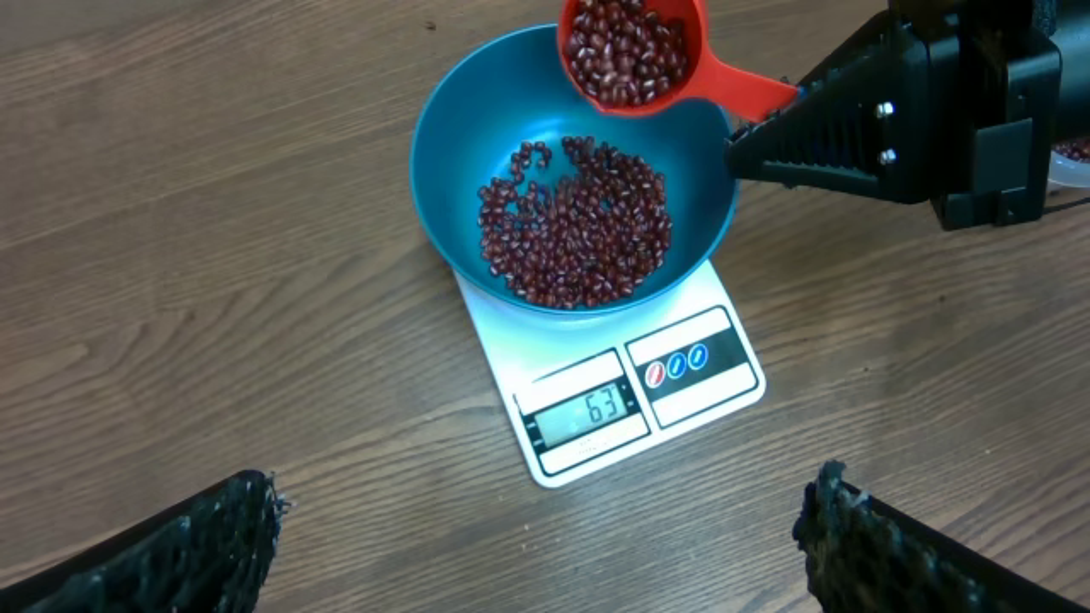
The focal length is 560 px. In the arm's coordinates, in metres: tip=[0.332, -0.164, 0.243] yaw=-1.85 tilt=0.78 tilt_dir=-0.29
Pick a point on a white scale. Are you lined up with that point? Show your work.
White scale: at (619, 380)
Spot straight below the gripper: (539, 495)
Offset right in the picture: about 0.047 m
Offset up in the picture: about 0.066 m
Picture right, in the arm's axes = (cos(yaw), sin(yaw)) = (cos(-1.85), sin(-1.85)) = (-0.276, -0.961)
Picture up, in the arm's axes = (-sin(yaw), cos(yaw)) = (0.961, -0.276)
Move = offset right * picture right + offset up * picture up = 0.047 * (-0.276, -0.961) + 0.066 * (0.961, -0.276) = (0.050, -0.063) m
Goal = tip + move = (0.332, -0.164) + (0.050, -0.063) = (0.382, -0.227) m
Distance to move = sqrt(0.050^2 + (-0.063)^2) = 0.080 m
Lined up (within 0.02 m)? 0.080 >= 0.02, so no
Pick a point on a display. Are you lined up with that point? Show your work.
Display: at (591, 409)
Spot straight below the gripper: (539, 495)
Offset right in the picture: about 0.030 m
Offset up in the picture: about 0.049 m
Picture right, in the arm's axes = (cos(yaw), sin(yaw)) = (cos(-1.85), sin(-1.85)) = (-0.276, -0.961)
Picture up, in the arm's axes = (-sin(yaw), cos(yaw)) = (0.961, -0.276)
Move = offset right * picture right + offset up * picture up = 0.030 * (-0.276, -0.961) + 0.049 * (0.961, -0.276) = (0.039, -0.042) m
Goal = tip + move = (0.332, -0.164) + (0.039, -0.042) = (0.371, -0.206) m
Distance to move = sqrt(0.039^2 + (-0.042)^2) = 0.057 m
Lined up (within 0.02 m)? 0.057 >= 0.02, so no
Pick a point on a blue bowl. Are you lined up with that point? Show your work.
Blue bowl: at (504, 101)
Spot straight below the gripper: (539, 495)
Offset right in the picture: about -0.024 m
Offset up in the picture: about 0.223 m
Picture right, in the arm's axes = (cos(yaw), sin(yaw)) = (cos(-1.85), sin(-1.85)) = (-0.276, -0.961)
Picture up, in the arm's axes = (-sin(yaw), cos(yaw)) = (0.961, -0.276)
Move = offset right * picture right + offset up * picture up = -0.024 * (-0.276, -0.961) + 0.223 * (0.961, -0.276) = (0.221, -0.038) m
Goal = tip + move = (0.332, -0.164) + (0.221, -0.038) = (0.553, -0.202) m
Distance to move = sqrt(0.221^2 + (-0.038)^2) = 0.224 m
Lined up (within 0.02 m)? 0.224 >= 0.02, so no
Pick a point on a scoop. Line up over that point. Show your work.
Scoop: at (751, 94)
Spot straight below the gripper: (539, 495)
Offset right in the picture: about 0.086 m
Offset up in the picture: about 0.160 m
Picture right, in the arm's axes = (cos(yaw), sin(yaw)) = (cos(-1.85), sin(-1.85)) = (-0.276, -0.961)
Picture up, in the arm's axes = (-sin(yaw), cos(yaw)) = (0.961, -0.276)
Move = offset right * picture right + offset up * picture up = 0.086 * (-0.276, -0.961) + 0.160 * (0.961, -0.276) = (0.130, -0.127) m
Goal = tip + move = (0.332, -0.164) + (0.130, -0.127) = (0.462, -0.291) m
Distance to move = sqrt(0.130^2 + (-0.127)^2) = 0.182 m
Lined up to begin with (within 0.02 m)? 0.182 >= 0.02, so no
